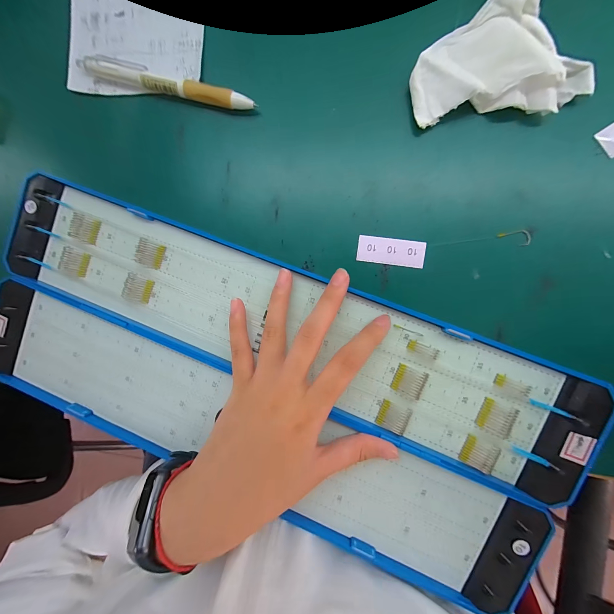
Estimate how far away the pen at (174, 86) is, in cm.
19.9
